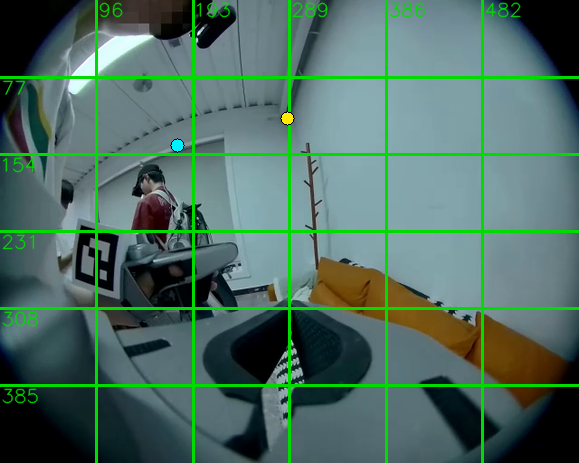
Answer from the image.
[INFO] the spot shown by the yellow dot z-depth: 6.0 ft
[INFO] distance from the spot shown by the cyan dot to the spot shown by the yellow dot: 6.1 ft
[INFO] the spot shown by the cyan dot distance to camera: 5.3 ft
